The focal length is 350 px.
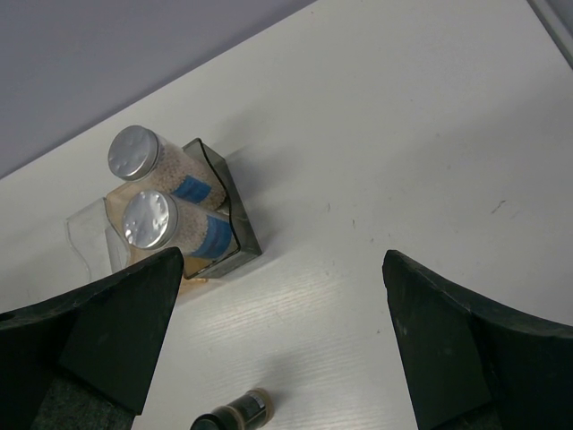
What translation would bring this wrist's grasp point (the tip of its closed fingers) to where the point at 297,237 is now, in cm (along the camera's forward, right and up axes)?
(28.2, 1.0, -1.2)

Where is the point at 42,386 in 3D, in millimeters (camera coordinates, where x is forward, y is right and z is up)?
(68, -49, -34)

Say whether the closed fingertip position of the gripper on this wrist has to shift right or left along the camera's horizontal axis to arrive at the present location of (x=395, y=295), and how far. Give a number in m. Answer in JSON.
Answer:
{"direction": "right", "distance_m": 0.043}

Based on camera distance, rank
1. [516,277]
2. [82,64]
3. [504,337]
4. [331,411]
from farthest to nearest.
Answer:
1. [82,64]
2. [331,411]
3. [516,277]
4. [504,337]

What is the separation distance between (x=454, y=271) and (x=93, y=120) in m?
0.61

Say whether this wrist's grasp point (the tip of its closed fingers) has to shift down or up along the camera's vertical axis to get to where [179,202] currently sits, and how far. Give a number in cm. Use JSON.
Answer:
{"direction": "up", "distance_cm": 2.8}

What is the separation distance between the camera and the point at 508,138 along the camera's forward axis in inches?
14.56

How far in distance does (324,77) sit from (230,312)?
32.8 centimetres

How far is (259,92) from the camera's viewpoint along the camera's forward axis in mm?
498

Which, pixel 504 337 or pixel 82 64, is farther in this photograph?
pixel 82 64

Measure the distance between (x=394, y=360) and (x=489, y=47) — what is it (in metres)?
0.36

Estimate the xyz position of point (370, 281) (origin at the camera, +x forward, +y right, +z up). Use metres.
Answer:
(0.390, 0.085, -0.076)

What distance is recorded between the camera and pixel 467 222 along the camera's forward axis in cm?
36.7

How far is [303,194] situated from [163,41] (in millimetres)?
304

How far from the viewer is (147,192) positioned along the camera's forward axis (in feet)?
1.09

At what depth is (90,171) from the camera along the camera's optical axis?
588mm

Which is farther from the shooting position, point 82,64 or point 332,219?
point 82,64

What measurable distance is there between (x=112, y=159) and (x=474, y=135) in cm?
38.6

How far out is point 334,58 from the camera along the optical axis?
46.7 centimetres

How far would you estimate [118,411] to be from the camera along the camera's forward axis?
0.10 m

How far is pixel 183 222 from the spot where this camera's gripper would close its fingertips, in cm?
21.4

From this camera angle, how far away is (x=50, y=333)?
0.07 metres

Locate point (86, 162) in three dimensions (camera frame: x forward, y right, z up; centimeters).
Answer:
(59.8, -35.5, 8.7)

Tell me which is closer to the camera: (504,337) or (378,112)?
(504,337)

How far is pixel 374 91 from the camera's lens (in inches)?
17.17

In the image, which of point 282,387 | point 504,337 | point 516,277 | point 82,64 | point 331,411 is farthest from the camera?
point 82,64

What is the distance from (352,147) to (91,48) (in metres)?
0.38
